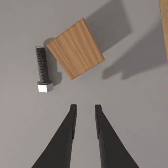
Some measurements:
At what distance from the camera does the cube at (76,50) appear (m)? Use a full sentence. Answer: The cube at (76,50) appears at a camera distance of 0.092 metres.
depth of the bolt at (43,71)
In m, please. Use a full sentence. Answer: The bolt at (43,71) appears at a camera distance of 0.128 metres.
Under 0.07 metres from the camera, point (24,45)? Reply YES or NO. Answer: NO
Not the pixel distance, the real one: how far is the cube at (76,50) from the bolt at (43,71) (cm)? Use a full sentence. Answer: A straight line from the cube at (76,50) to the bolt at (43,71) would be 5.9 centimetres long.
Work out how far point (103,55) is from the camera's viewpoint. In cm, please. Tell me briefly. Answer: The distance between the lens and point (103,55) is 13.2 centimetres.
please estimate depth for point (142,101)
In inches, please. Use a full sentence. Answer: In this image, the depth of point (142,101) is roughly 6.2 inches.
